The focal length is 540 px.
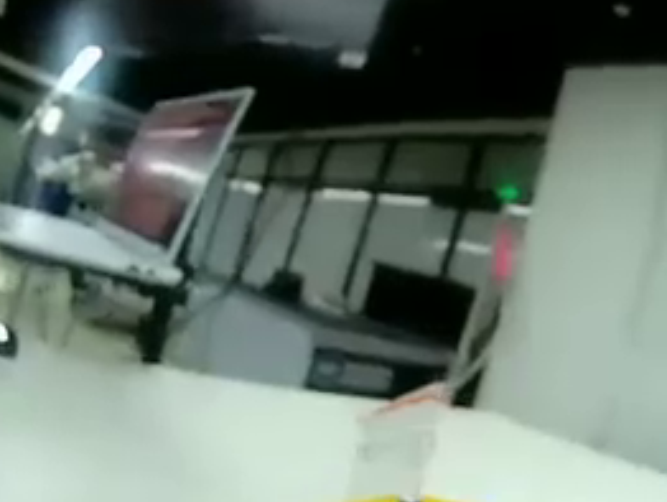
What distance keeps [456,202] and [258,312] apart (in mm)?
2094

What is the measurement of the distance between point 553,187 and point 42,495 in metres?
2.880

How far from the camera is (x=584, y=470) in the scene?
760 millimetres

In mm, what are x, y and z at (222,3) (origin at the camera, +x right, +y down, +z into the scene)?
(-161, -340, 682)

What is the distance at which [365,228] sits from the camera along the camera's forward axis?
4552mm

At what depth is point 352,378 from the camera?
2.384 metres

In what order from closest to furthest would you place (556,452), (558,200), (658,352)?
(556,452) < (658,352) < (558,200)

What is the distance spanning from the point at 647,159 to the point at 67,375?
107.75 inches

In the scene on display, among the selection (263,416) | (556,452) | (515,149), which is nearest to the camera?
(263,416)

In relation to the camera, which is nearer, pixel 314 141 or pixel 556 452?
pixel 556 452

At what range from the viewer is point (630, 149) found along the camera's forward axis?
8.156ft

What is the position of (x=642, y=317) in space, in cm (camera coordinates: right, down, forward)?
(156.8, 34.4, 241.1)

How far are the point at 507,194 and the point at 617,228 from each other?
1.306 meters

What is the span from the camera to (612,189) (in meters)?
2.506

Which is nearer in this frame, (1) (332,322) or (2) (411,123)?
(1) (332,322)

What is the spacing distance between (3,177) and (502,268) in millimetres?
4033

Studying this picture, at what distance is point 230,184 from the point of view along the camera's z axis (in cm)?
576.3

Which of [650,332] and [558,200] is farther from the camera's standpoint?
[558,200]

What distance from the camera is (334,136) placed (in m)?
5.088

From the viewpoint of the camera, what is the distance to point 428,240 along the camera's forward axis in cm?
408.7

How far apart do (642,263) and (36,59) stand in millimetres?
4847

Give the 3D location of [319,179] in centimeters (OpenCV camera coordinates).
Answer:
(-13.5, -67.4, 508.4)

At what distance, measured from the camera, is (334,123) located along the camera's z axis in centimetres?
505.1
